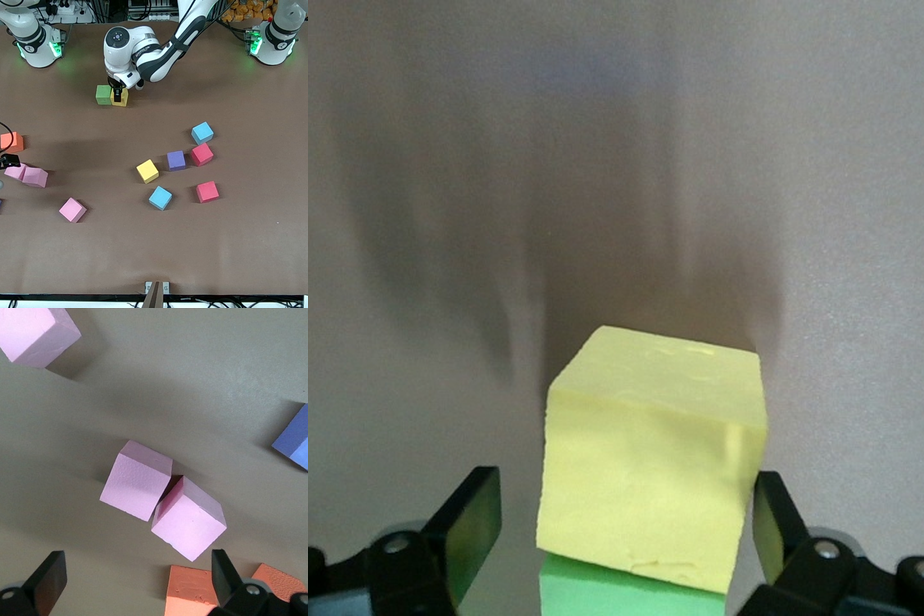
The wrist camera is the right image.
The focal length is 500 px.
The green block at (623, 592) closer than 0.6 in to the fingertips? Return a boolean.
False

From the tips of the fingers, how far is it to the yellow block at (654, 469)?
3.3 cm, roughly.

